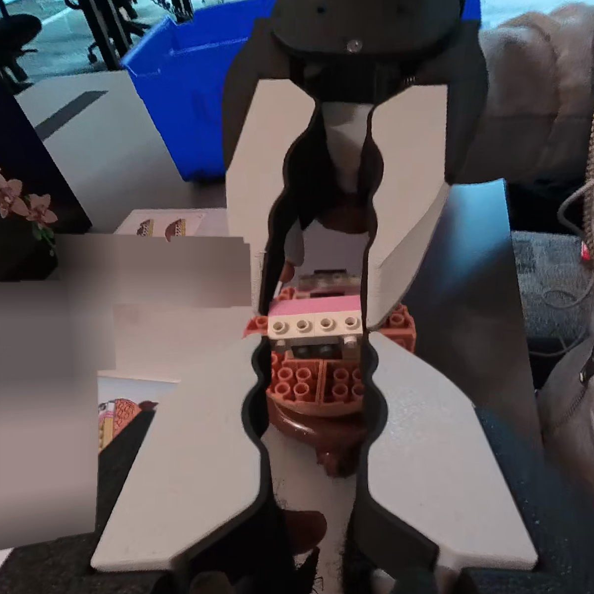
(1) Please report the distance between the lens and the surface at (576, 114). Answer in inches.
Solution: roughly 9.4 in
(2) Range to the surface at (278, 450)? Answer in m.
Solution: roughly 0.200 m
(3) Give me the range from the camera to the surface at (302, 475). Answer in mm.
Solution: roughly 188 mm
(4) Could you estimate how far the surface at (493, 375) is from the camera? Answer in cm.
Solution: roughly 21.4 cm
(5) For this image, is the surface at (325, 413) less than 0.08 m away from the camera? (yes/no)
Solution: no
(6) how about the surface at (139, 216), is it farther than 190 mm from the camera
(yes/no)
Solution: yes
